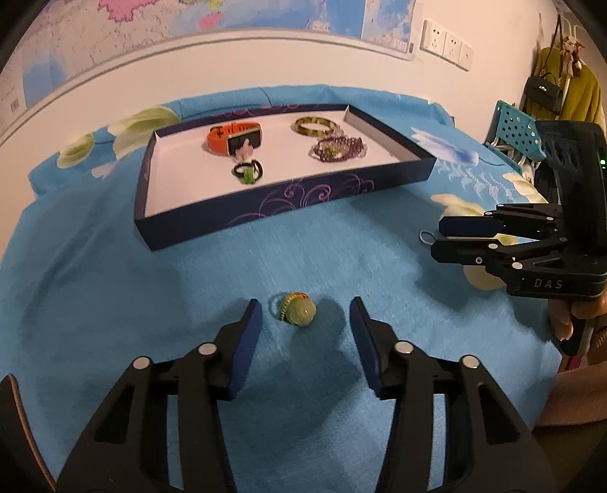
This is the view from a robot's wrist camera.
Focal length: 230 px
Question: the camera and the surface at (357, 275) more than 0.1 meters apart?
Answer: yes

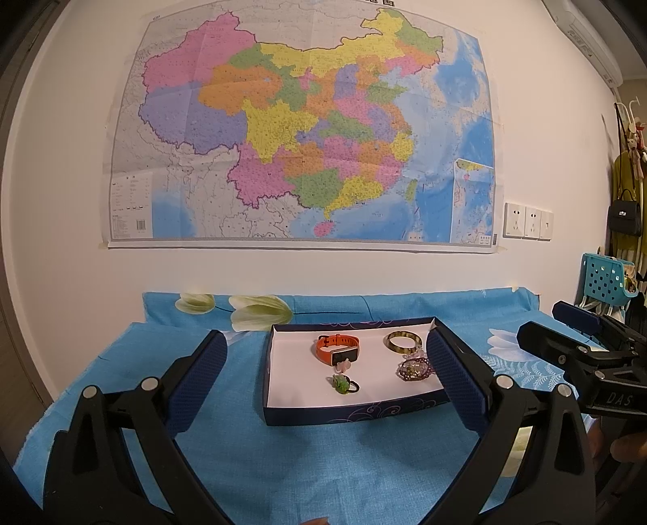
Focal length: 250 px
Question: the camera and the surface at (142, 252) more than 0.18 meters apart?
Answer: yes

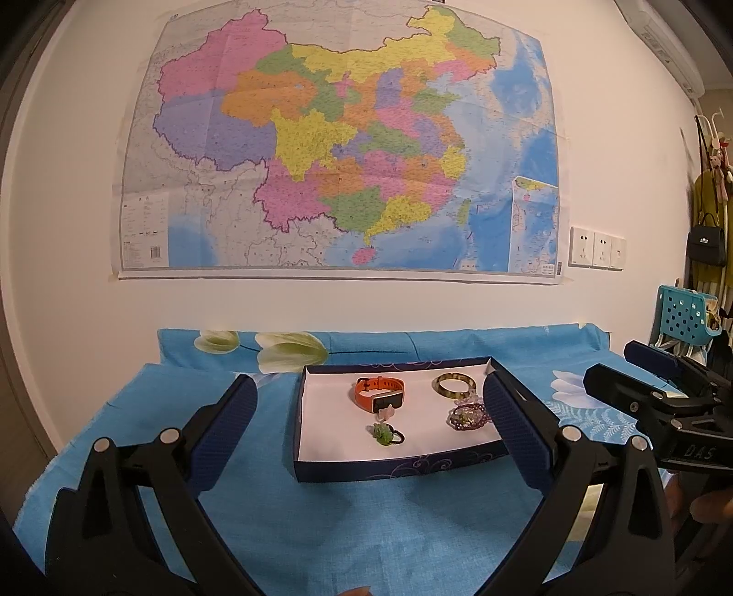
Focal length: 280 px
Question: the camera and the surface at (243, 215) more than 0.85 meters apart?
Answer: no

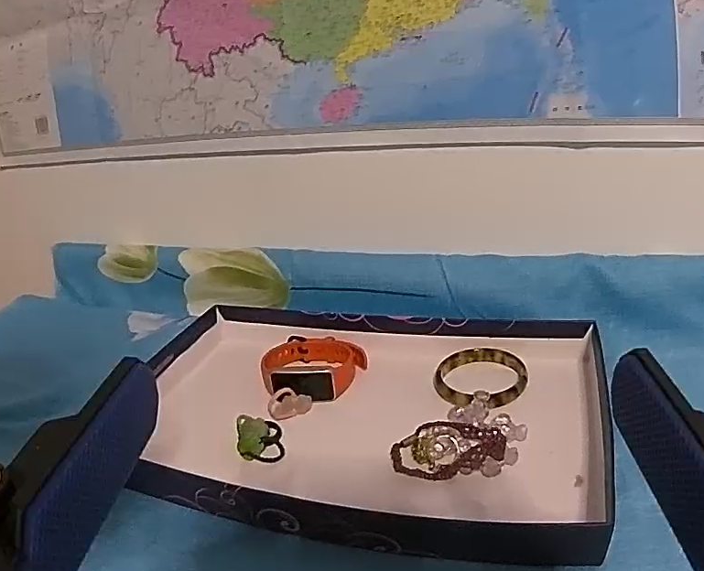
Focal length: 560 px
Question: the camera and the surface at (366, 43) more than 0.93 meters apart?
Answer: no

